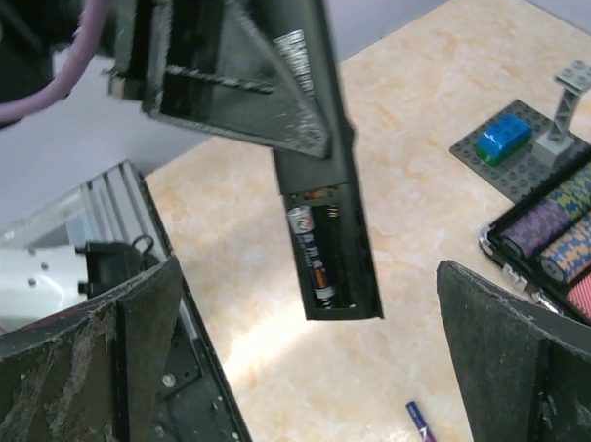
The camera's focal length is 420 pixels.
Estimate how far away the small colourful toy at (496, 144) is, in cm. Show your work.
Real size ≈ 6.7 cm
Edge pixels: (480, 157), (524, 122)
Apparent size = √((524 - 480)² + (157 - 122)²) = 56 px
Depth = focal length · real size / apparent size = 420 · 6.7 / 56 = 50.2 cm
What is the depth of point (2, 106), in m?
0.22
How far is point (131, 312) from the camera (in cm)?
10.6
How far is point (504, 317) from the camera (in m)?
0.10
